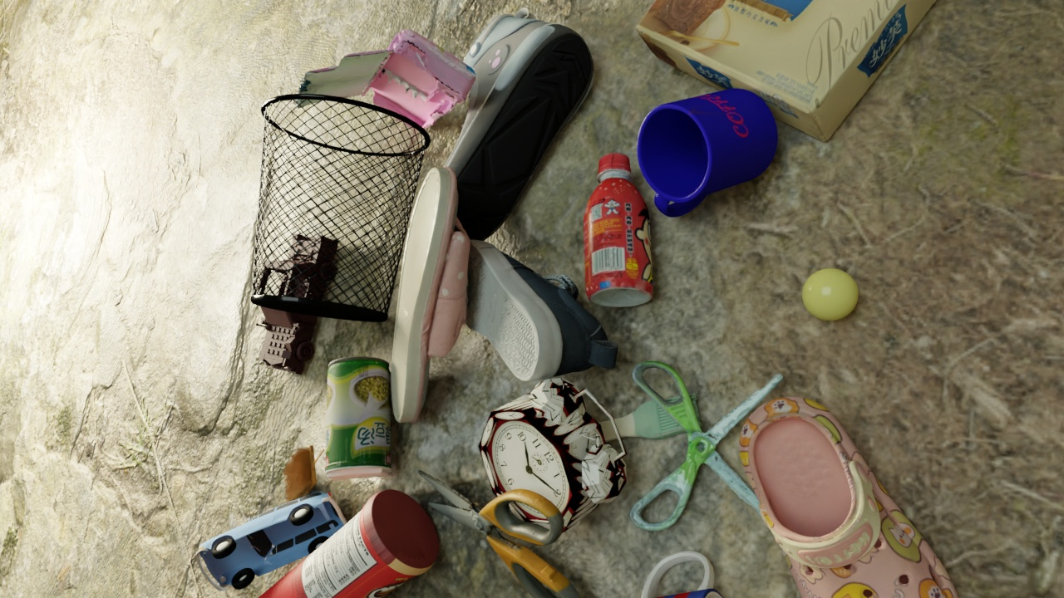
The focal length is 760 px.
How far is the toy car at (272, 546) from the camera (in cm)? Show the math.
Edge pixels: (204, 575), (339, 507)
True size across the line of sight ≈ 15.9 cm
Size in the image = √((339 − 204)² + (575 − 507)²) = 151 px
Distance from the camera = focal length × true size ÷ size in the image = 760 × 15.9 ÷ 151 = 80.0 cm
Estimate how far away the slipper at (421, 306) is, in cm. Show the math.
Edge pixels: (441, 167), (397, 421)
True size across the line of sight ≈ 25.2 cm
Size in the image = √((441 − 397)² + (421 − 167)²) = 258 px
Distance from the camera = focal length × true size ÷ size in the image = 760 × 25.2 ÷ 258 = 74.2 cm
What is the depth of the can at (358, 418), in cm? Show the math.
Edge pixels: (357, 356), (357, 478)
True size across the line of sight ≈ 12.8 cm
Size in the image = 478 − 356 = 122 px
Distance from the camera = focal length × true size ÷ size in the image = 760 × 12.8 ÷ 122 = 79.7 cm
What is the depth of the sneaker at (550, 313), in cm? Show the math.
Edge pixels: (472, 241), (593, 366)
True size across the line of sight ≈ 16.3 cm
Size in the image = √((593 − 472)² + (366 − 241)²) = 174 px
Distance from the camera = focal length × true size ÷ size in the image = 760 × 16.3 ÷ 174 = 71.2 cm
